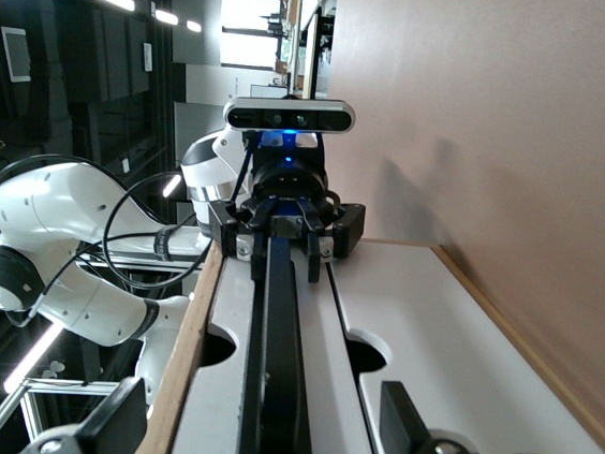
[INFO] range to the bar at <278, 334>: 17 cm
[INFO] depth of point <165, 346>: 77 cm
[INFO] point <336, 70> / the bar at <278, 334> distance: 109 cm
